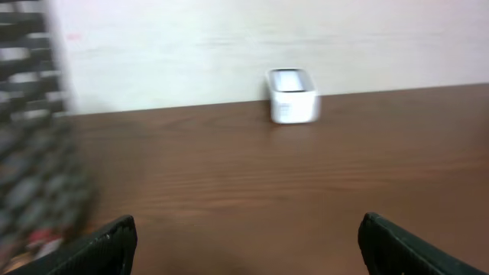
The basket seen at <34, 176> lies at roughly two hundred seven millimetres from the camera.
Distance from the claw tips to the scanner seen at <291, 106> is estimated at four hundred thirty-six millimetres.
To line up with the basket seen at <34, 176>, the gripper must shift left.
